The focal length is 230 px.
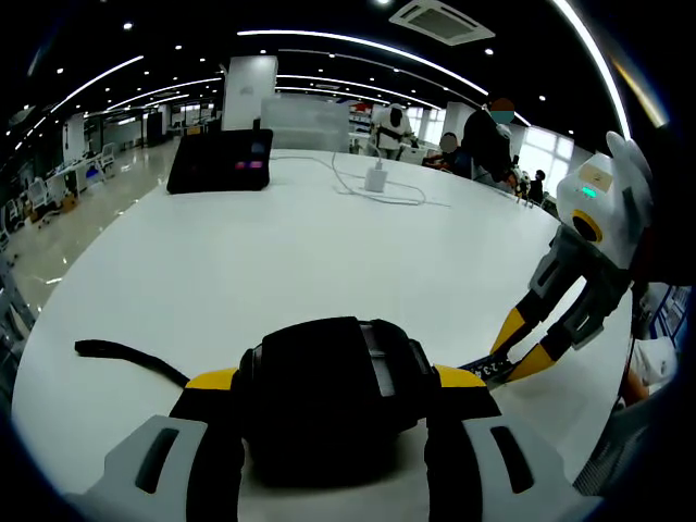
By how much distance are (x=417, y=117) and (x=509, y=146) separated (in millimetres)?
5332

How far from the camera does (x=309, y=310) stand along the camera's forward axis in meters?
0.200

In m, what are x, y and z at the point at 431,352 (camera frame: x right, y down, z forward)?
(0.076, 0.076, 0.178)

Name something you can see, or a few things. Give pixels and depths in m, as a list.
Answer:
- tape measure (332,398): 0.067 m

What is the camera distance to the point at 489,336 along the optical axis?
198 mm

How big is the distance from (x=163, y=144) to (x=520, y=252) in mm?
6123

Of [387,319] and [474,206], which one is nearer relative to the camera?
[387,319]

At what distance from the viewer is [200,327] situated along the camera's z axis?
160 mm

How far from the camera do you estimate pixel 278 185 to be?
0.477 metres

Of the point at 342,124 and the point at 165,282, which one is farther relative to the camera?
the point at 342,124

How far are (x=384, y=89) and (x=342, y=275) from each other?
665.0 centimetres

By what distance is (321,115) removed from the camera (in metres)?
1.008

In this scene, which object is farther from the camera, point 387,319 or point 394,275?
point 394,275

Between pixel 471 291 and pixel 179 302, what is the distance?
0.325 metres

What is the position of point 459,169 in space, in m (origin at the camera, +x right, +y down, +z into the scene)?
(0.820, -0.673, 1.370)

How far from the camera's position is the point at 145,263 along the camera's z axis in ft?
0.669

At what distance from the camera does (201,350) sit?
144 millimetres

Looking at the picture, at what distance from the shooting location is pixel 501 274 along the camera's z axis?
310 millimetres
